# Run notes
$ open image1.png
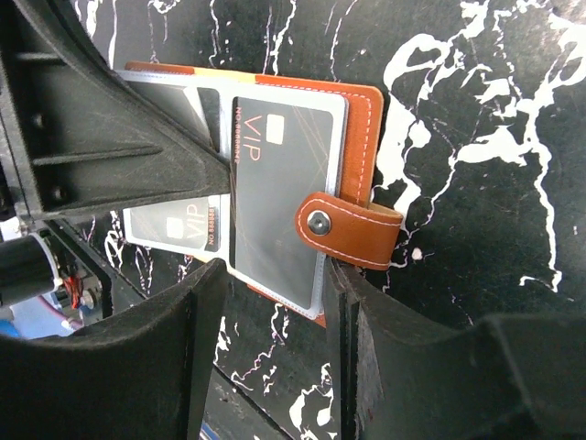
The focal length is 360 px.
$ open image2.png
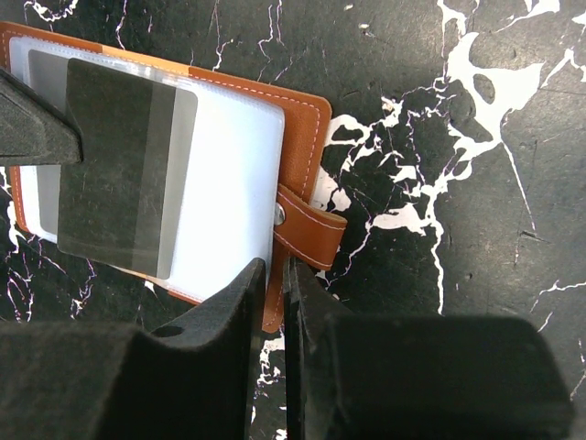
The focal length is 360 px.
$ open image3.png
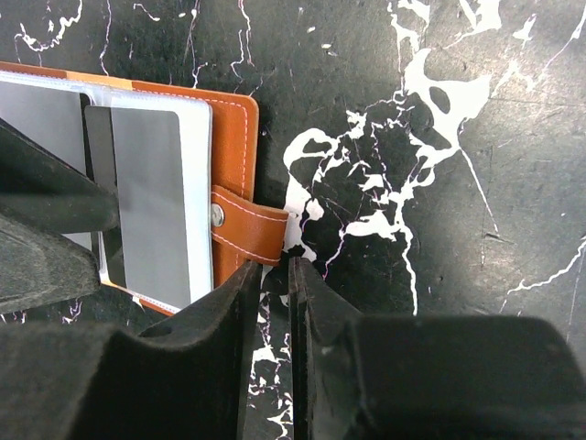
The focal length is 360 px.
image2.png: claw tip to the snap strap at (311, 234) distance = 2 cm
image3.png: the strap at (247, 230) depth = 13 cm
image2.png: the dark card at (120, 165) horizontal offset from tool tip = 6 cm left
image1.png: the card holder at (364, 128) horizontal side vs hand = Right
